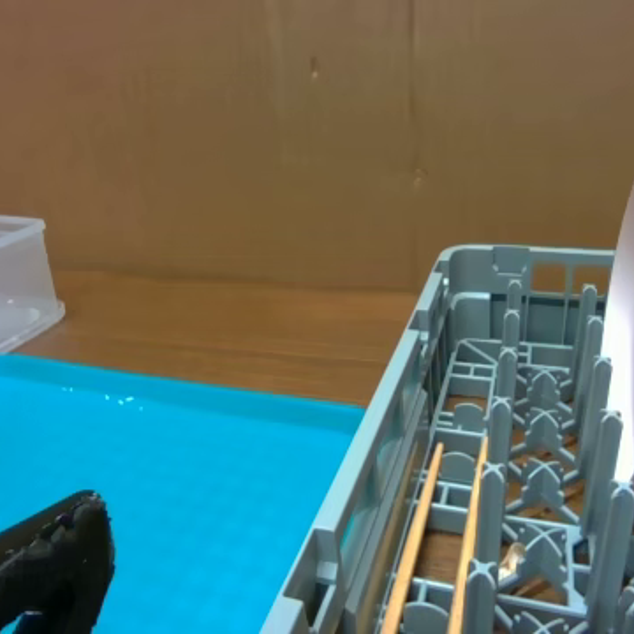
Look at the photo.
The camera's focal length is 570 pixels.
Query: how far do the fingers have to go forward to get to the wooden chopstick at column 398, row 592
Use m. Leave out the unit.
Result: 0.119
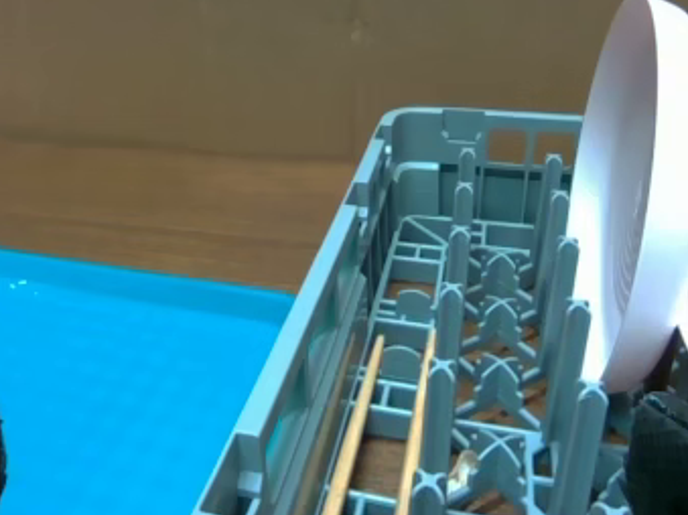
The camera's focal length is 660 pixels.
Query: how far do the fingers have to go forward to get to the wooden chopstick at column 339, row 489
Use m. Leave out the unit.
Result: 0.128
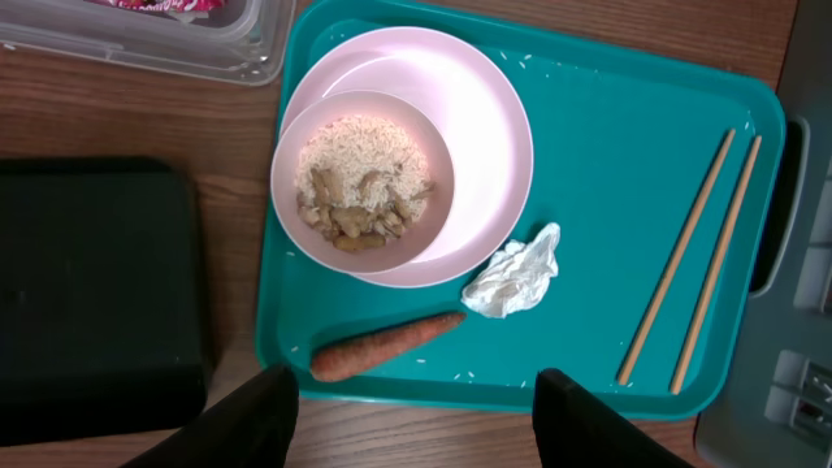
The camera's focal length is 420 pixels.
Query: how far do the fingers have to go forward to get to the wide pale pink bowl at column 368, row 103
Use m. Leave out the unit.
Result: 0.223
